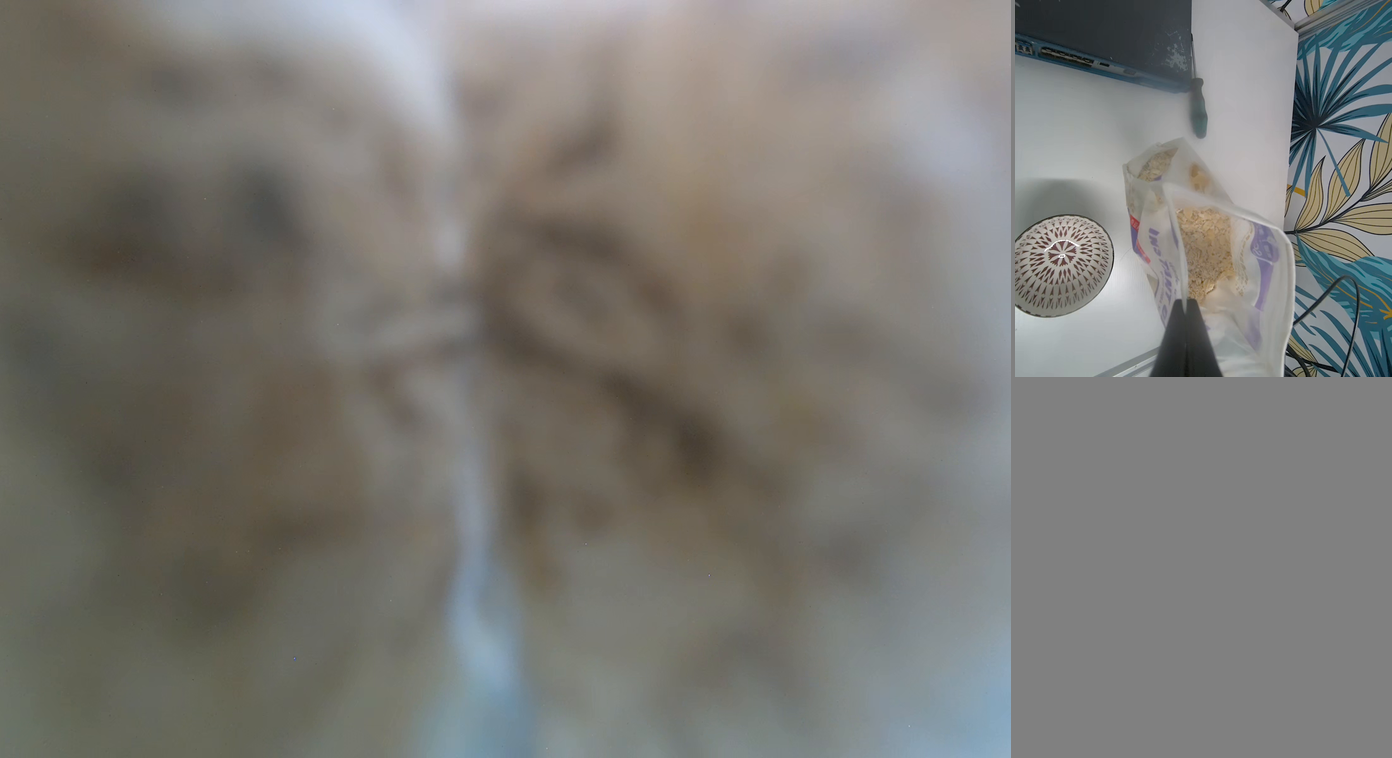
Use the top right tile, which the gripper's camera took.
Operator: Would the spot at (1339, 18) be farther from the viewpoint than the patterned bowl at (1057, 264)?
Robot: yes
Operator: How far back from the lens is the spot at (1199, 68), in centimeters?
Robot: 41.2 centimeters
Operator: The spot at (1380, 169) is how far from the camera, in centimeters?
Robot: 52.9 centimeters
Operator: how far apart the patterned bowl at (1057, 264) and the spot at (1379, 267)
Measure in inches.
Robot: 26.1 inches
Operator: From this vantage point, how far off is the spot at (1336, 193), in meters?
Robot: 0.599 meters
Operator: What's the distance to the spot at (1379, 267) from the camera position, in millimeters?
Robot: 532 millimeters
